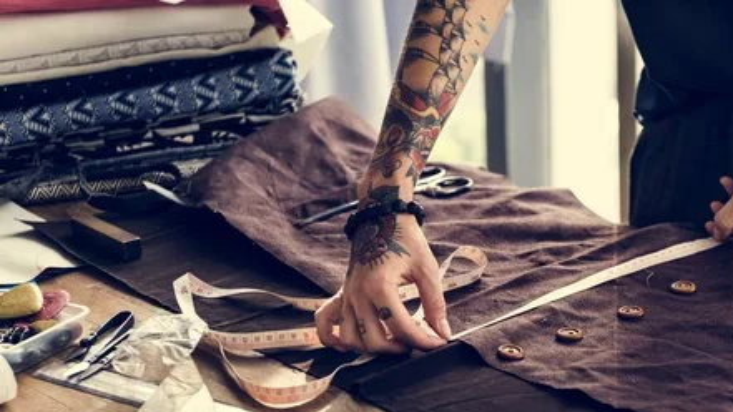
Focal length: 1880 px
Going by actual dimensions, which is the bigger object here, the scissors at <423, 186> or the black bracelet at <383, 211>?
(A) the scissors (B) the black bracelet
A
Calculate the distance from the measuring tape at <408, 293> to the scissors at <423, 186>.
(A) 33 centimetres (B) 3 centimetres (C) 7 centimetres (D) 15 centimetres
A
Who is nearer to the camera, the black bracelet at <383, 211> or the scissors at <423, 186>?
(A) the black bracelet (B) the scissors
A
